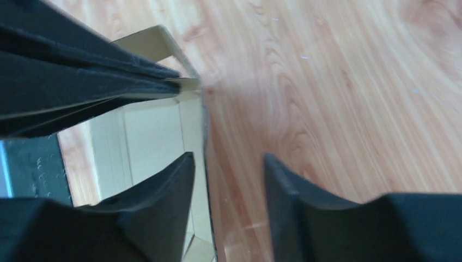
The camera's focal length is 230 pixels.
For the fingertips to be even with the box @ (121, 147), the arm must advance 12 cm.
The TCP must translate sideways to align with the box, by 15 cm left.
